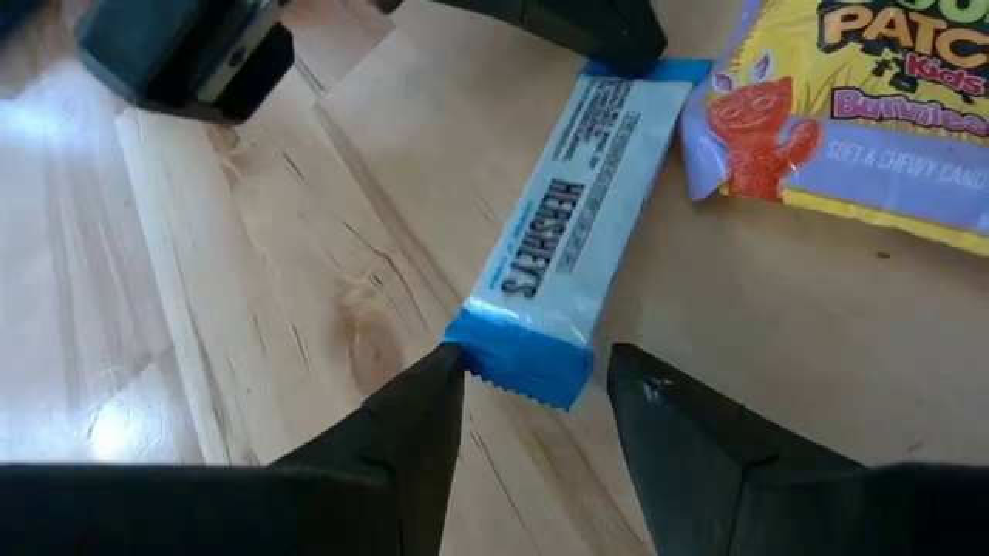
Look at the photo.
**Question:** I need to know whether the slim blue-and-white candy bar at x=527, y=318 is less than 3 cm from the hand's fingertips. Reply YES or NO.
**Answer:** YES

